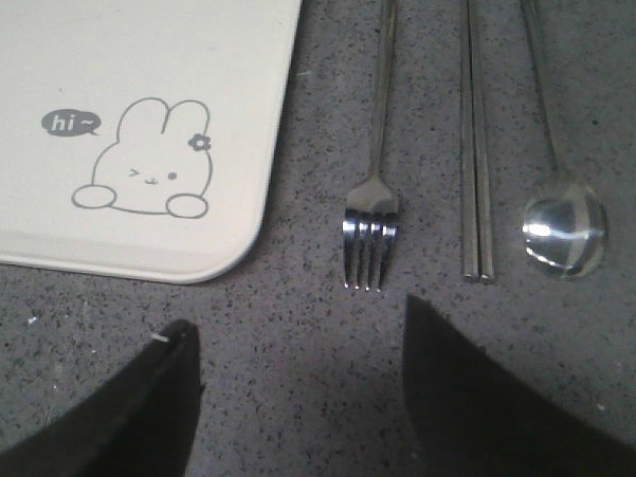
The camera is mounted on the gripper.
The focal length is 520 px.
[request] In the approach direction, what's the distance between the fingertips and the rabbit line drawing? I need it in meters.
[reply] 0.157 meters
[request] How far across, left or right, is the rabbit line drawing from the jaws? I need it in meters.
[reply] left 0.075 meters
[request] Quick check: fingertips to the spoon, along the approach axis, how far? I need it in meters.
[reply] 0.129 meters
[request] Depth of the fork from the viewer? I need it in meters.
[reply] 0.241 meters
